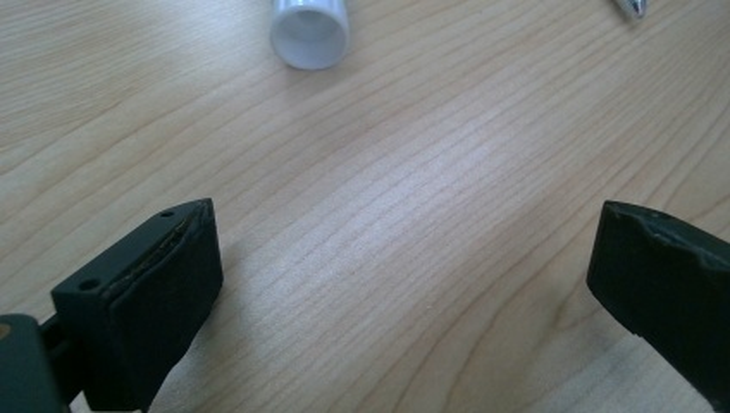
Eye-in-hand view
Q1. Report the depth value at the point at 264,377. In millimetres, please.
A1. about 87 millimetres

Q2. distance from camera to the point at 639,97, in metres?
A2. about 0.133 metres

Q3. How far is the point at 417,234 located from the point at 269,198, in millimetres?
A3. about 43 millimetres

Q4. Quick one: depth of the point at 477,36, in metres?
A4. about 0.142 metres

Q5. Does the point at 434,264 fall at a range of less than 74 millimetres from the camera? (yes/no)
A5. no

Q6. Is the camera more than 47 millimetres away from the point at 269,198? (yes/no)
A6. yes

